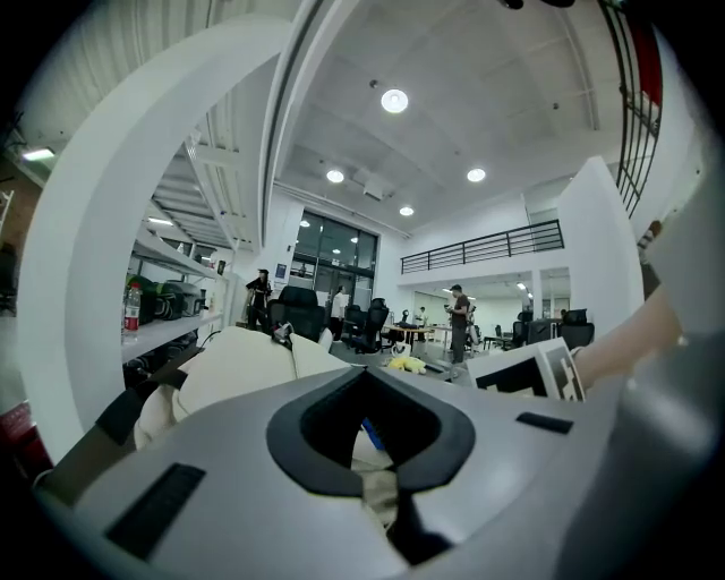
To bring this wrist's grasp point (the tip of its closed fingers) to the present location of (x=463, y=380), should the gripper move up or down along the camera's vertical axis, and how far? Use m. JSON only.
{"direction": "down", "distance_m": 0.352}

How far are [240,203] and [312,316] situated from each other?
2.81 meters

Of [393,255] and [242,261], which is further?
[393,255]

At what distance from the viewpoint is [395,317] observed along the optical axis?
732.6cm

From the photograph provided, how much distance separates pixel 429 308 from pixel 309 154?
7647 millimetres

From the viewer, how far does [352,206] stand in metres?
6.71

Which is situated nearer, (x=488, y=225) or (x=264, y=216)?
(x=264, y=216)

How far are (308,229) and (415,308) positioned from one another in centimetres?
567.6

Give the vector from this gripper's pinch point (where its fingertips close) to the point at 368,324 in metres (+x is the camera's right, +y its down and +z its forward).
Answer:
(0.084, 0.532, 2.390)

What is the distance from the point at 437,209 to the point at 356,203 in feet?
11.26

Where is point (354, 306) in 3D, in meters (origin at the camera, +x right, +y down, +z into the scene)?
(-0.252, 0.626, 5.008)

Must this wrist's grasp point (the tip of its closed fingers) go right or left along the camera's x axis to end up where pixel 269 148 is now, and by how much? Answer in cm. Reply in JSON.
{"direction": "left", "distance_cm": 108.4}

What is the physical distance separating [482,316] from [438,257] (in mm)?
3581

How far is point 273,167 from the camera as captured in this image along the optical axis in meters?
1.82

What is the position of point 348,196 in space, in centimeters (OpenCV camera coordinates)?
(-56.9, -357.2, 640.7)

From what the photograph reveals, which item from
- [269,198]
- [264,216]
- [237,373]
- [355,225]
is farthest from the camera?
[355,225]

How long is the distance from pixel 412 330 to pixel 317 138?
5965mm

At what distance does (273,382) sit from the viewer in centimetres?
16.1

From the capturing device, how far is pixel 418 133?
12.201ft

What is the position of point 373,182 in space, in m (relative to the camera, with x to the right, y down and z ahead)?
(0.364, -3.469, 5.279)

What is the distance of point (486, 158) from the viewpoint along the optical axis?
147.37 inches

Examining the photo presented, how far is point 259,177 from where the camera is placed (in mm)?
1714

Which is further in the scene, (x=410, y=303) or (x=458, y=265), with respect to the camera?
(x=410, y=303)

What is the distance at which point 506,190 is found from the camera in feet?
14.70

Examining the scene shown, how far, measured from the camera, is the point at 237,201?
8.296ft

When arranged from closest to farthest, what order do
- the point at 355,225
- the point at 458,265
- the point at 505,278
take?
the point at 505,278, the point at 458,265, the point at 355,225

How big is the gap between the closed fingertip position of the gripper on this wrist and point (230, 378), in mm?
151
